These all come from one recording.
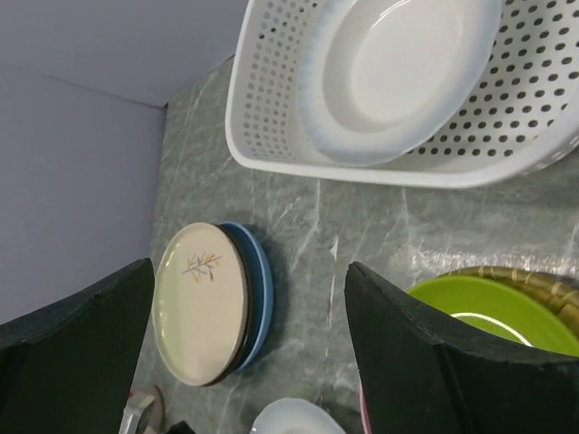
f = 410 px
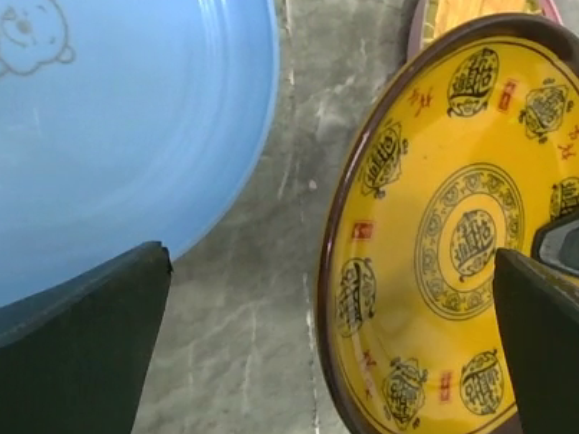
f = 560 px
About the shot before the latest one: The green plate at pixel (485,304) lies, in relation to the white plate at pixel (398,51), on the right side of it in the image.
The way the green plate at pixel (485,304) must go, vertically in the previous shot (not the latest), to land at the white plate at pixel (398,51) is up.
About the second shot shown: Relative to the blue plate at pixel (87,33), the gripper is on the right.
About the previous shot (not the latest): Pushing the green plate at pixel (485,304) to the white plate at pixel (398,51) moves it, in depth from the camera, farther
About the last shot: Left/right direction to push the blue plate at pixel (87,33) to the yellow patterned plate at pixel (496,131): right.
